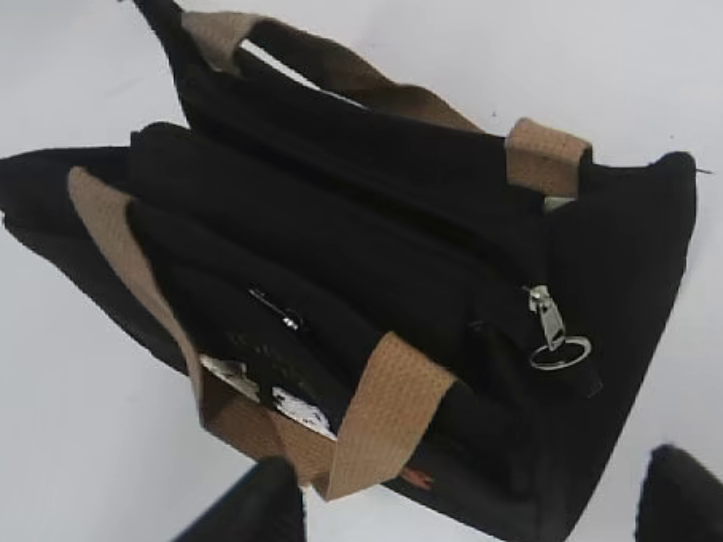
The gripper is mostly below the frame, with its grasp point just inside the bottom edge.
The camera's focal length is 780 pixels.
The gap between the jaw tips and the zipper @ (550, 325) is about 0.141 m.
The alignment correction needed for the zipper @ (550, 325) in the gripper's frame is 0.028 m to the right and 0.024 m down.
